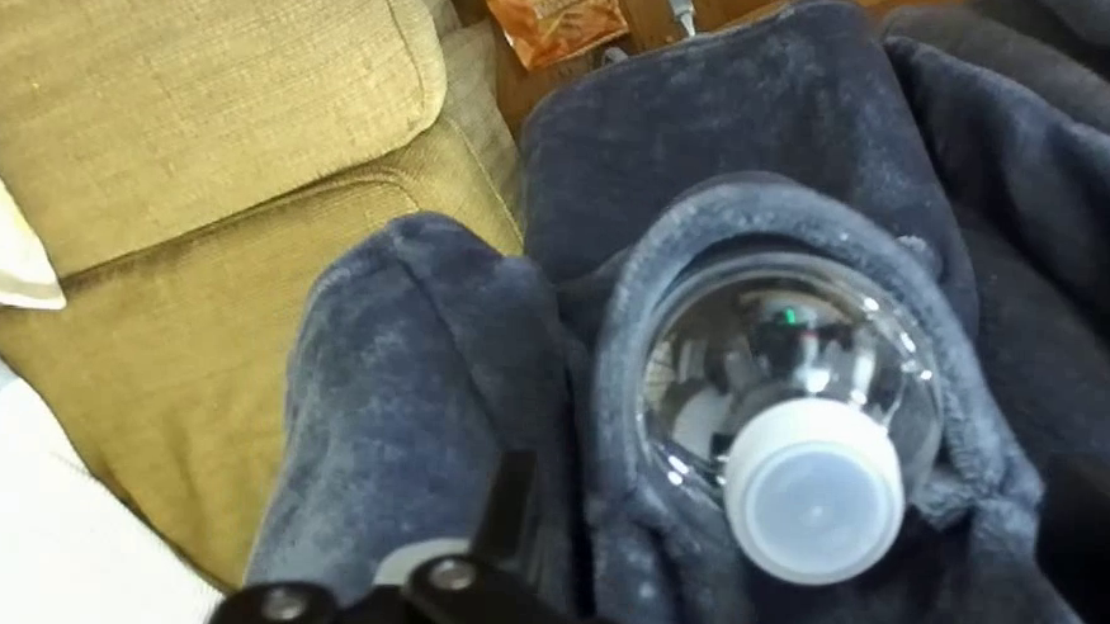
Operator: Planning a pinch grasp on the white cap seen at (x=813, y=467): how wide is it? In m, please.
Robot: I'd put it at 0.028m.
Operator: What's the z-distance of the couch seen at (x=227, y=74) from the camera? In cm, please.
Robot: Close to 68.0cm.
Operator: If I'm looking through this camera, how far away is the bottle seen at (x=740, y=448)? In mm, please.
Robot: The camera is 148mm from the bottle seen at (x=740, y=448).
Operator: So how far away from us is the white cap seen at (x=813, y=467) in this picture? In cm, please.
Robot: Depth: 14.3cm.
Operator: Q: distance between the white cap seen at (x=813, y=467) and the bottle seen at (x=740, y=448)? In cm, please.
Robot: My estimate is 1.2cm.
